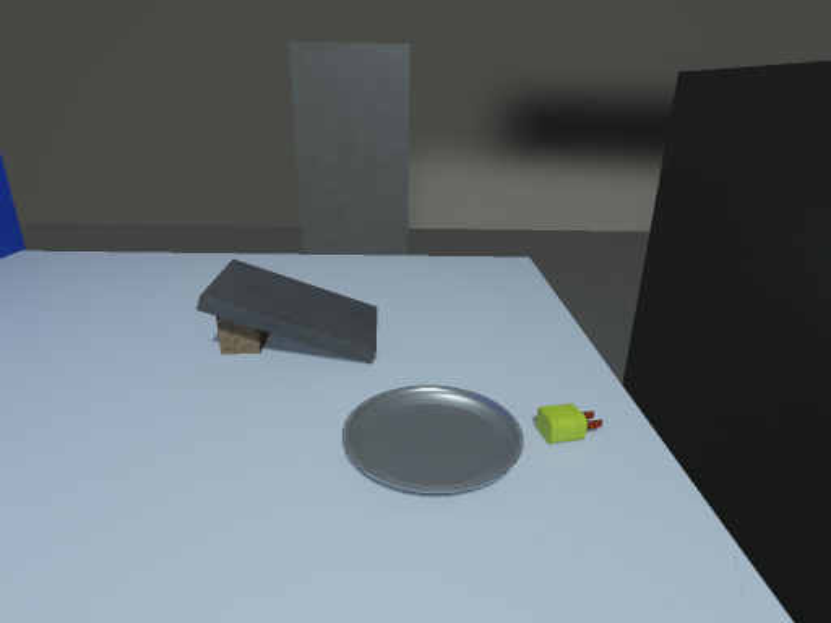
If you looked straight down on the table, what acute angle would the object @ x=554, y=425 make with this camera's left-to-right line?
About 12°.

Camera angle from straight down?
About 68°.

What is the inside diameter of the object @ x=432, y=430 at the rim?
About 13.3 cm.

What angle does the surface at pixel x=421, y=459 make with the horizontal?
About 0°.

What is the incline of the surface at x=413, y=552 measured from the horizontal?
About 0°.

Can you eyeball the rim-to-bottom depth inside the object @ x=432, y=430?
About 0.9 cm.

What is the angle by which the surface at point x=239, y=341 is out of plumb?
About 0°.

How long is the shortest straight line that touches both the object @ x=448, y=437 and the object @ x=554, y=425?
About 1.8 cm.

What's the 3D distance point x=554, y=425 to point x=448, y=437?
About 8.0 cm.

